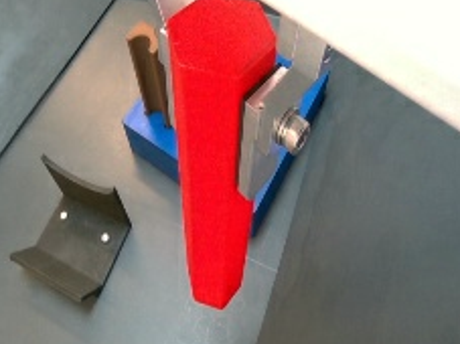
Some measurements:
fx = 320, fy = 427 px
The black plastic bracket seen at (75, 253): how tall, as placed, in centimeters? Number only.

5.8

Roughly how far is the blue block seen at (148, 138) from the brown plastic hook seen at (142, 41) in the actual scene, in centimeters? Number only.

10.1

